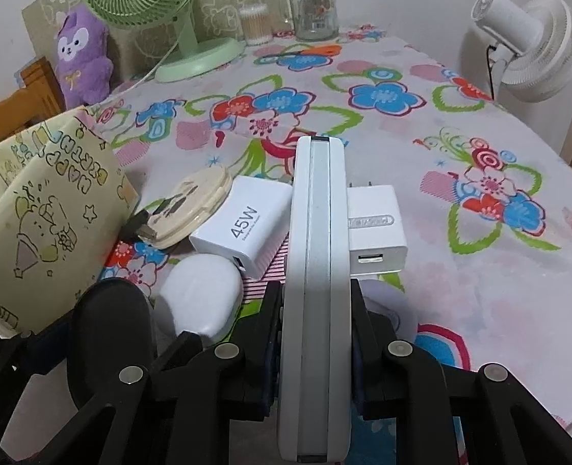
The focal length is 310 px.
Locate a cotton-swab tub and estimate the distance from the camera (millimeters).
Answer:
(256, 25), 485 millimeters

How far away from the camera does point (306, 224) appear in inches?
4.17

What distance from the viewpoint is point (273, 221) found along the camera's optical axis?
17.6 centimetres

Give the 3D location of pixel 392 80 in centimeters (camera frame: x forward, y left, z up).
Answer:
(32.1, -12.2, 17.7)

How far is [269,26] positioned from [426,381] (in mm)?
610

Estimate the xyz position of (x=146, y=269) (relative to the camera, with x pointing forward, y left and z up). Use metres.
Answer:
(0.199, 0.095, -0.026)

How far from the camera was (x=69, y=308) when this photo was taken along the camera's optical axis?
0.544ft

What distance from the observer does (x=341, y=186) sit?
0.372 ft

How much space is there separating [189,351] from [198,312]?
0.030m

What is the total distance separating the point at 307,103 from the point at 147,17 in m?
0.304

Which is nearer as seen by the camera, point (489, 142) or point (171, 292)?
point (171, 292)

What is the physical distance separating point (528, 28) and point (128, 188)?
76.3 centimetres

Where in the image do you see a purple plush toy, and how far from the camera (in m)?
(82,60), 0.443 m

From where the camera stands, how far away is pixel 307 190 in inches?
4.47

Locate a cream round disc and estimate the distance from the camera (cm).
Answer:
[192,208], 17.7 cm

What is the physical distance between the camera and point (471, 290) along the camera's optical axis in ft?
0.477

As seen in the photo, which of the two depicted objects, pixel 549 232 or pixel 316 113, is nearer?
pixel 549 232

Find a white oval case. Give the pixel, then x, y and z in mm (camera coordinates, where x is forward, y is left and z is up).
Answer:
(202,295), at (155, 43, -32)

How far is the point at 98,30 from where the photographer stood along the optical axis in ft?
1.432

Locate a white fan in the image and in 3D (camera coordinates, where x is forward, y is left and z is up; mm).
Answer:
(539, 50), at (408, -521, 372)

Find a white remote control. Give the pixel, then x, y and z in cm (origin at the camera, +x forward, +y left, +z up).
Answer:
[314,208], at (10.9, -1.0, 0.8)

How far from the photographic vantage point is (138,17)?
352 millimetres

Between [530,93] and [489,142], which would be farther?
[530,93]
